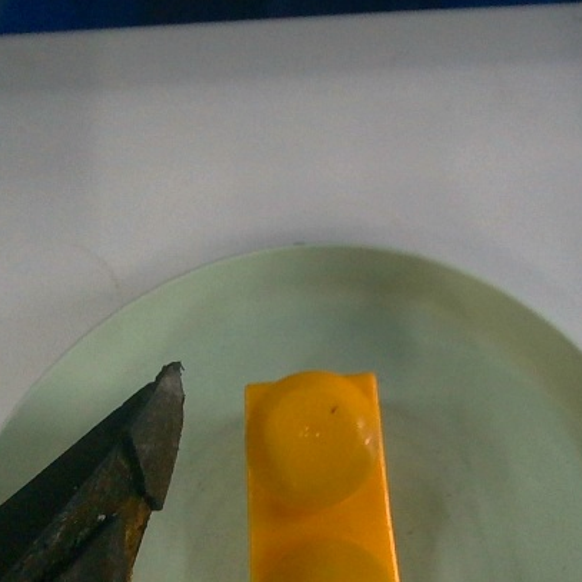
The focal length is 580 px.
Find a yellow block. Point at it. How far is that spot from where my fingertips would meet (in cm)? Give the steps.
Where the fingertips would meet: pixel (412, 405), depth ≈ 10.0 cm
Yellow block: pixel (318, 482), depth ≈ 10.4 cm
Ahead = object depth - fingertip depth = 10.4 - 10.0 = 0.4 cm
Right of the fingertips ≈ -1.7 cm
Down from the fingertips ≈ 1.5 cm
Distance = √(ahead² + right² + down²) = √(0.4² + (-1.7)² + 1.5²) = 2.3 cm
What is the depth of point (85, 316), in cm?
17.4
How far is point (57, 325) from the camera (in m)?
0.173
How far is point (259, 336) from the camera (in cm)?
16.6
